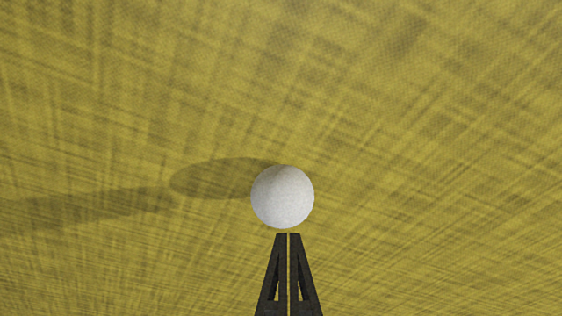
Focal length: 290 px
- What side-to-side motion aligns the claw with the ball? Give it in mm.
- Estimate: 3 mm left.
- my fingertips and the spot at pixel (257, 235), less than 160 mm apart? (Y/N)
- Y
- How far from the tips of my gripper is the spot at pixel (396, 158)? Give it in mm.
- roughly 65 mm
- Looking at this frame, should the TCP go left to align with the spot at pixel (219, 42)? (Y/N)
- Y
